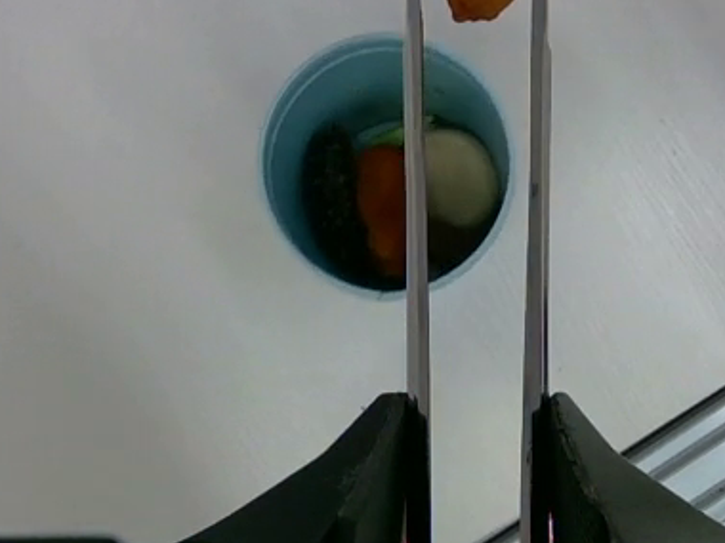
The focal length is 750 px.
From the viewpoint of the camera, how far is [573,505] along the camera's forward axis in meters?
0.09

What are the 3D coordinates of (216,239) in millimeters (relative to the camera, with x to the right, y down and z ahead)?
(-87, -19, 471)

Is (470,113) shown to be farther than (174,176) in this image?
No

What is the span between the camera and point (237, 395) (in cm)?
46.6

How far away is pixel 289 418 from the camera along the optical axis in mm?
463

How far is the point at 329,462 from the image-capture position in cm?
10.6

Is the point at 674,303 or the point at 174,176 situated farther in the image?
the point at 174,176

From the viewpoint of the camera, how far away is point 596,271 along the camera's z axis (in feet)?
1.46

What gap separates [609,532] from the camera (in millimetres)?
75

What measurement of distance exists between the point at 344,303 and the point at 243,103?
0.14 meters

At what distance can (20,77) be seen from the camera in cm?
48.7

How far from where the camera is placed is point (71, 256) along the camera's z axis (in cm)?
48.0

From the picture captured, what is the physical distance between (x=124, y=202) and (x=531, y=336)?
0.26m

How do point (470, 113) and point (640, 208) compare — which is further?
point (640, 208)

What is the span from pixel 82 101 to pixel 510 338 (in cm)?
29.6

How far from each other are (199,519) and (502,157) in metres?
0.29

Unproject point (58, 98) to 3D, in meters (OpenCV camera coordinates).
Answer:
(-0.181, -0.104, 0.484)

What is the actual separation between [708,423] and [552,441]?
37.2 centimetres

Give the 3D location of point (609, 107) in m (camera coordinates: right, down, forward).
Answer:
(0.151, -0.101, 0.446)

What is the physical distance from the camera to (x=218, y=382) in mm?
468

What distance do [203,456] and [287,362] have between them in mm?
77

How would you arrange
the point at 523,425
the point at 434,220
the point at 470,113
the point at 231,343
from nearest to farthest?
the point at 470,113 → the point at 434,220 → the point at 523,425 → the point at 231,343

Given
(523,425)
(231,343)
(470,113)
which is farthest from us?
(231,343)
